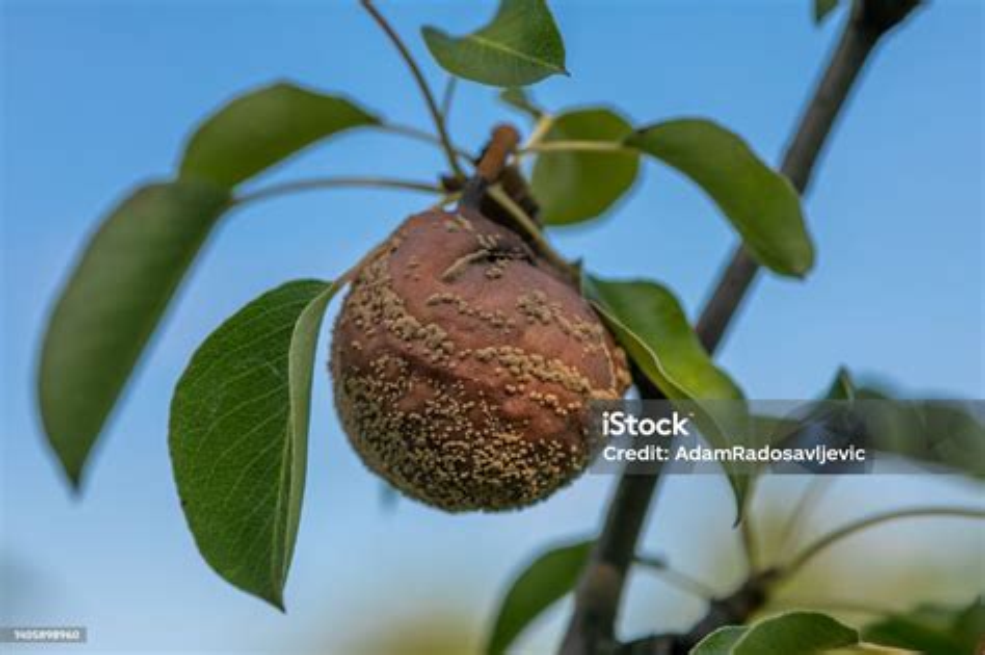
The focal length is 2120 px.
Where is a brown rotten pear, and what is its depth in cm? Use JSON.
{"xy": [470, 367], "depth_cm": 36.7}
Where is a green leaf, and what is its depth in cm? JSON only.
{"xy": [248, 435], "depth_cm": 37.6}
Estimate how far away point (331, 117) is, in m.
0.435
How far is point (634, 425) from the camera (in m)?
0.401
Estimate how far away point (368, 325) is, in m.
0.375
